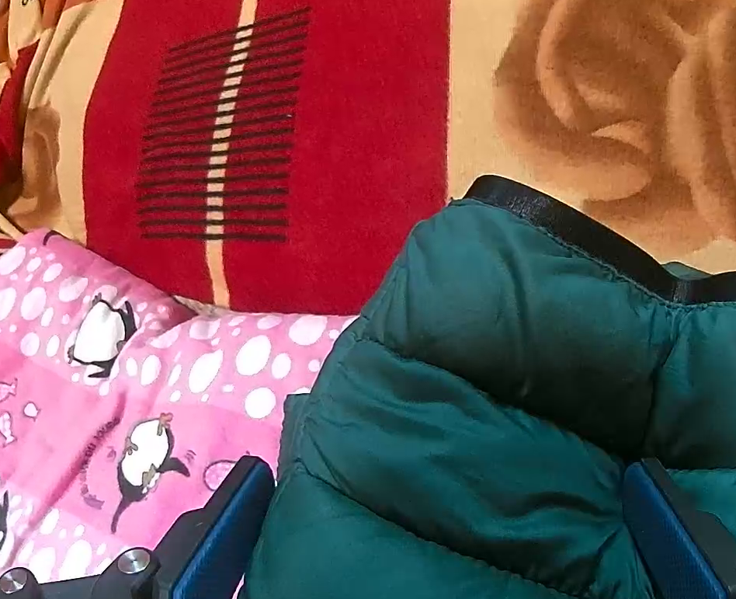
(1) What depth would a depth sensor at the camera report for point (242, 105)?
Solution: Around 260 millimetres.
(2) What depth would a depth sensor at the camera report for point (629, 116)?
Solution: Around 180 millimetres.
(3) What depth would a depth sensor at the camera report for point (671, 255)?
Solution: Around 183 millimetres.
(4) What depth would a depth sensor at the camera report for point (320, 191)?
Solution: Around 245 millimetres.
